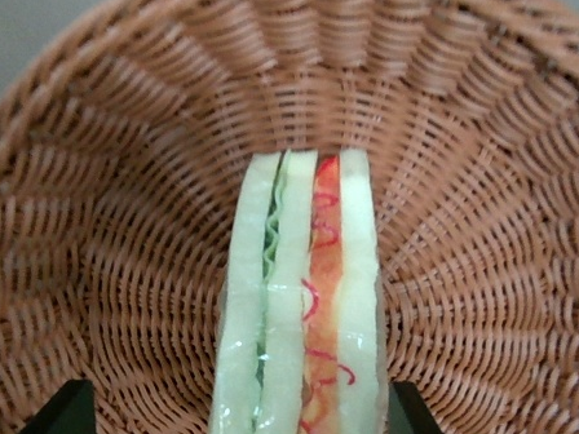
Please report how much more distance separates the camera from point column 558, row 277 than from point column 551, row 110. Report lengths in inches. Reply in plain English.
Point column 558, row 277 is farther by 1.5in.
Distance of point column 126, row 94 from the lens in inches? Reply in plain English.
Approximately 7.5in.
Camera-to-sandwich @ column 299, row 340 range in inches? Reply in plain English.
Depth: 6.1in.
Measure how far point column 558, row 277 and the sandwich @ column 299, row 340 are from each other. Report lengths in inches. Reply in plain English.
My estimate is 5.3in.
What's the camera depth reading for point column 300, row 120 in inches? Reply in plain English.
8.2in or so.
Estimate the depth separation of point column 208, row 306 relative to point column 16, row 224. Report lengths in inches. Reply in plain English.
Roughly 1.3in.
Compute the depth of point column 512, row 150 in camera coordinates. Report lengths in inches. Reply in plain English.
Its depth is about 8.3in.
